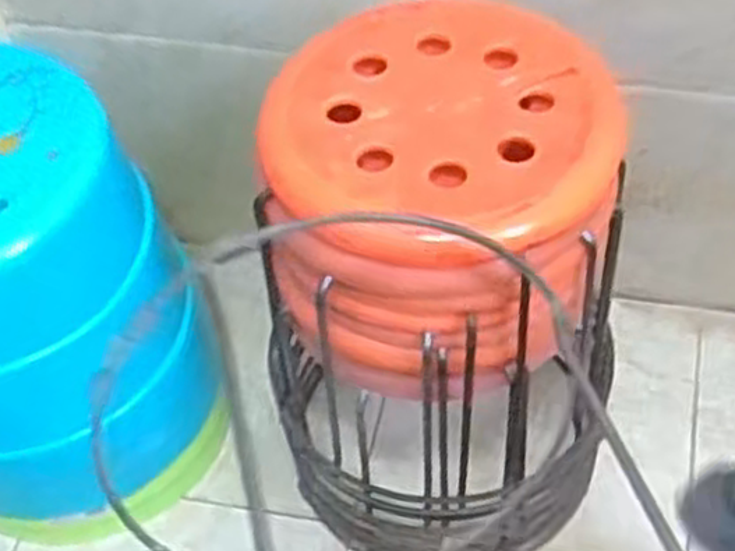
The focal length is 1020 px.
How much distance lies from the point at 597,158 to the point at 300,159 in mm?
181

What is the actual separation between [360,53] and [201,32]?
0.925ft

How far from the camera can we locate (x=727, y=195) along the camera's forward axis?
93.5 centimetres

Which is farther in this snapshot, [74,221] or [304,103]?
[74,221]

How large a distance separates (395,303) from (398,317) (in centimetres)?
1.0

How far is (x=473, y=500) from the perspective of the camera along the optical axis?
79.9 cm

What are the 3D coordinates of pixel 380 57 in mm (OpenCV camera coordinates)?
(9, -143, 692)

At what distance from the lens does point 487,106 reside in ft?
2.171

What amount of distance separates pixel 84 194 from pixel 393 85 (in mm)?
236

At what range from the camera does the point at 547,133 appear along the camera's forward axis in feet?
2.108

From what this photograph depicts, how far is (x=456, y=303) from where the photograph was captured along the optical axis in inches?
24.58

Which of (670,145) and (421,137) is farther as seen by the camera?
(670,145)

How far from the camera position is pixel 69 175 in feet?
2.424

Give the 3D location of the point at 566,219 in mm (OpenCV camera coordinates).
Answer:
(118, -33, 604)

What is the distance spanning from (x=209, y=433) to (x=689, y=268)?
49.3cm

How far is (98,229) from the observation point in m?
0.767

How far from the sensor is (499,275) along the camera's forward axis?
60.2 cm

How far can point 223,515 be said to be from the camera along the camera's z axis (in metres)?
0.961

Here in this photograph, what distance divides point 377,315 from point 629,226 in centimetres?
39.7

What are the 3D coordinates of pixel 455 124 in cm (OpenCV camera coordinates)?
(5.6, -9.5, 65.5)

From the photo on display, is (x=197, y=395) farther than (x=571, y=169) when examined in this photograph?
Yes

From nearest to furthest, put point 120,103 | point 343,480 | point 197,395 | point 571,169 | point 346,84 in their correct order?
1. point 571,169
2. point 346,84
3. point 343,480
4. point 197,395
5. point 120,103

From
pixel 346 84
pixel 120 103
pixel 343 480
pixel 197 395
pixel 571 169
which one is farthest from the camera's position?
pixel 120 103
